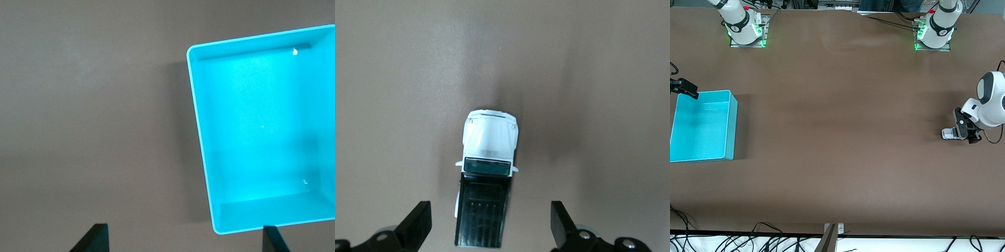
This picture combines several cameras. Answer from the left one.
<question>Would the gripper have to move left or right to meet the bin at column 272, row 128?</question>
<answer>right</answer>
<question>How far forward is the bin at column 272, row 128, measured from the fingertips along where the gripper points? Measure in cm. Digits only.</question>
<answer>35.5</answer>
